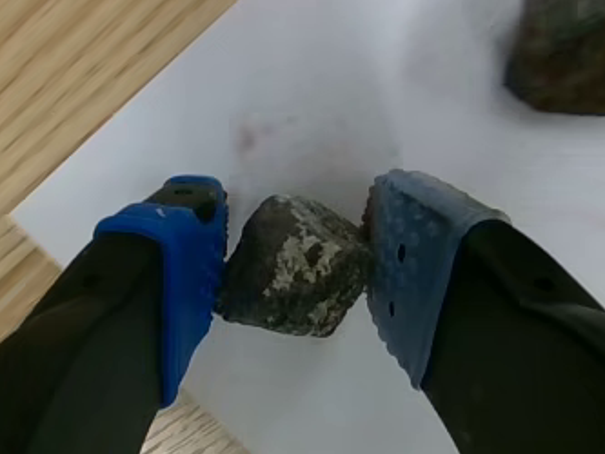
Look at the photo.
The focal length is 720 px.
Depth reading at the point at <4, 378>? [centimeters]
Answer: 7.8 centimetres
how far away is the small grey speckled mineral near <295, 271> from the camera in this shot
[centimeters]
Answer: 11.4 centimetres
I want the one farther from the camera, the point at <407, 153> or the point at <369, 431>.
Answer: The point at <369, 431>
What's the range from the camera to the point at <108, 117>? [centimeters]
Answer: 11.6 centimetres
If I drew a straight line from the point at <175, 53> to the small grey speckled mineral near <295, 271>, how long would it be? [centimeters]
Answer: 3.9 centimetres
